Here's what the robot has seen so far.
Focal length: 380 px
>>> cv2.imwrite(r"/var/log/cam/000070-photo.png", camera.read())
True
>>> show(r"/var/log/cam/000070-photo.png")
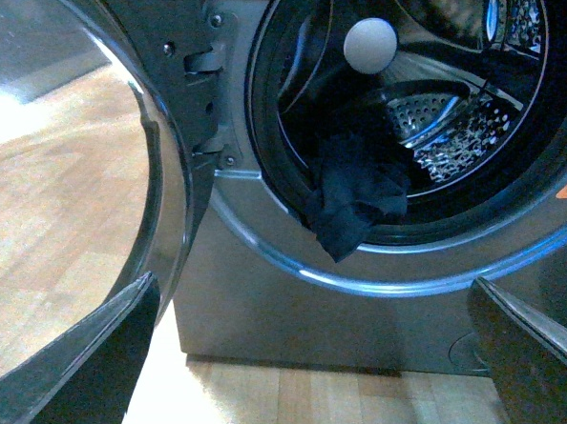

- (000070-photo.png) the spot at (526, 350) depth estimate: 7.9cm
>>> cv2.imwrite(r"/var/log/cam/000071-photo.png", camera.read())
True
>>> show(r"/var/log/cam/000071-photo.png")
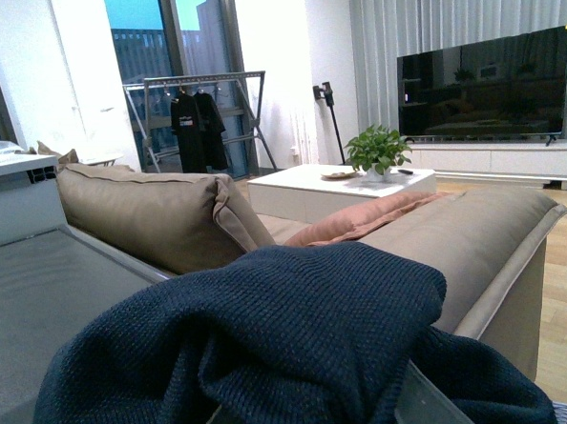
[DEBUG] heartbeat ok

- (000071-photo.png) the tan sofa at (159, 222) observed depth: 68.8cm
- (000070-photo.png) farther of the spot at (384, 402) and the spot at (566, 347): The spot at (384, 402)
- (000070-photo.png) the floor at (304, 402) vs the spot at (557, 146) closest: The spot at (557, 146)
